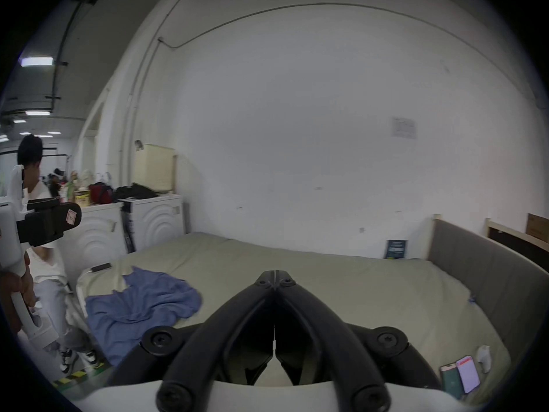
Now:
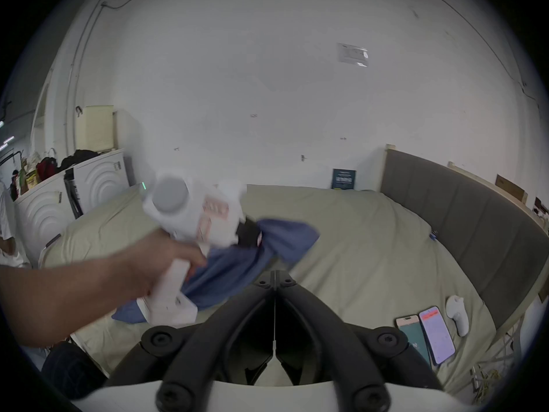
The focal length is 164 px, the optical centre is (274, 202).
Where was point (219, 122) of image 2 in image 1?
[286, 190]
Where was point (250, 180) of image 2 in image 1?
[311, 248]
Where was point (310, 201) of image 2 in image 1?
[371, 274]
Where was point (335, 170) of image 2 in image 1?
[388, 241]
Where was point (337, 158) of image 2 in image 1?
[391, 229]
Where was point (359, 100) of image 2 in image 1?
[411, 173]
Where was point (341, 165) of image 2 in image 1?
[394, 236]
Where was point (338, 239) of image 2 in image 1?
[399, 311]
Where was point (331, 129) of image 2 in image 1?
[388, 203]
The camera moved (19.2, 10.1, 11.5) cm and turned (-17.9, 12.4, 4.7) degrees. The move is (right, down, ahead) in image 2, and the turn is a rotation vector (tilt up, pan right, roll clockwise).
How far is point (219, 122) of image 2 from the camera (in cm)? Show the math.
In image 1: (286, 190)
Lens distortion: too large to triangulate
Depth ≈ 102.9 cm
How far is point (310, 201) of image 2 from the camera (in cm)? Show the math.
In image 1: (371, 274)
Lens distortion: too large to triangulate
Depth ≈ 84.2 cm
